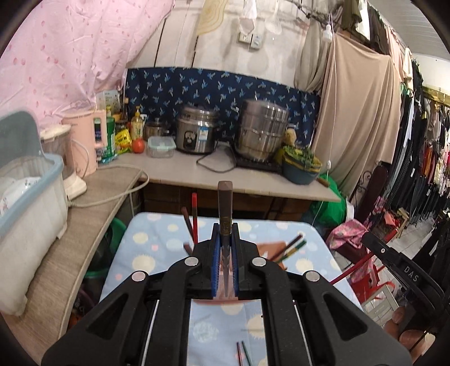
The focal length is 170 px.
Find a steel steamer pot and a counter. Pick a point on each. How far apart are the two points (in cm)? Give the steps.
Steel steamer pot: at (261, 132), depth ≈ 84.1 cm
Counter: at (174, 169), depth ≈ 77.5 cm
Gap across the image ≈ 46.1 cm
Depth gap = 84.1 - 77.5 = 6.6 cm
Straight-line distance = √(gap across the image² + depth gap²) = √(46.1² + 6.6²) = 46.6 cm
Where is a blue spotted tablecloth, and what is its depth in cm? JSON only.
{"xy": [146, 253], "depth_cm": 40.0}
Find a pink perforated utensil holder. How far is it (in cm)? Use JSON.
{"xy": [274, 248], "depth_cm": 33.6}
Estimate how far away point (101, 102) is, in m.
0.761
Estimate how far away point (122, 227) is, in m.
0.657
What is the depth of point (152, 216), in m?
0.532
